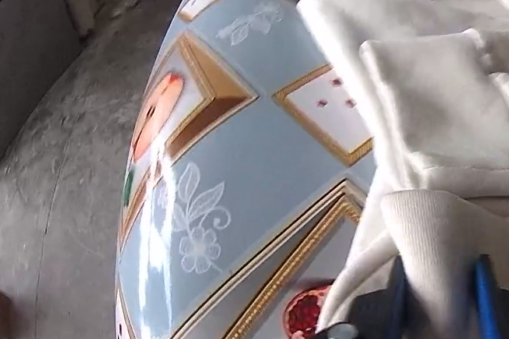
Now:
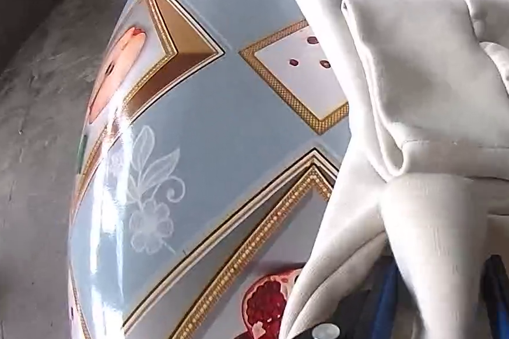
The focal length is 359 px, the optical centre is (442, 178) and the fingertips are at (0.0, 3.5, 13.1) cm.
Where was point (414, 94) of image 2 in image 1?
[431, 126]
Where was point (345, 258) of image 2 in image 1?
[370, 272]
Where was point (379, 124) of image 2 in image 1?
[400, 155]
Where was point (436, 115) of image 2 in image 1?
[451, 143]
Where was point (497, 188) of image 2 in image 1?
[508, 205]
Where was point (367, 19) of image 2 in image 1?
[384, 60]
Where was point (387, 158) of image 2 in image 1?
[408, 184]
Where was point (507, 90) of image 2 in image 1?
out of view
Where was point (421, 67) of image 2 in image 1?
[436, 101]
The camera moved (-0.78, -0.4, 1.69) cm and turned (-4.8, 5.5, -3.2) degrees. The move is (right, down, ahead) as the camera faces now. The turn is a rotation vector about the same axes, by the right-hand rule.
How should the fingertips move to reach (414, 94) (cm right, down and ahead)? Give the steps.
In image 1: (431, 126)
Lens distortion: small
With the camera's turn undone = (431, 126) rotated by (4.8, -5.5, 3.2) degrees = (400, 93)
Shift in x = 400 - 414 = -14 px
Pixels from centre = 400 - 442 = -42 px
Depth = (focal length · move right - pixels from centre · move ahead) / shift = (359 · (-0.78) - (-42) · 1.69) / (-14) = (-280.02 - (-70.98)) / (-14) = -209.04 / (-14) = 14.9 cm
Right of the camera = (x - centre x) · depth / focal length = (414 - 442) · 14.9 / 359 = -1.2 cm
Down from the camera = (y - centre y) · depth / focal length = (94 - 178) · 14.9 / 359 = -3.5 cm
From the fingertips = (right, down, depth) - fingertips = (-1.2, -3.5, 14.9) - (0.0, 3.5, 13.1) = (-1.2, -7.0, 1.8) cm
Would the fingertips close on that exact spot? no
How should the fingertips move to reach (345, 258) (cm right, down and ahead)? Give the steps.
In image 1: (370, 272)
Lens distortion: small
With the camera's turn undone = (370, 272) rotated by (4.8, -5.5, 3.2) degrees = (331, 237)
Shift in y = 237 - 258 = -21 px
Pixels from centre = 237 - 178 = 59 px
Depth = (focal length · move down - pixels from centre · move ahead) / shift = (359 · (-0.4) - 59 · 1.69) / (-21) = (-143.6 - 99.71) / (-21) = -243.31 / (-21) = 11.6 cm
Right of the camera ≈ -3.3 cm
Down from the camera ≈ 2.7 cm
From the fingertips = (right, down, depth) - fingertips = (-3.3, 2.7, 11.6) - (0.0, 3.5, 13.1) = (-3.3, -0.8, -1.5) cm
Would the fingertips close on that exact spot? maybe
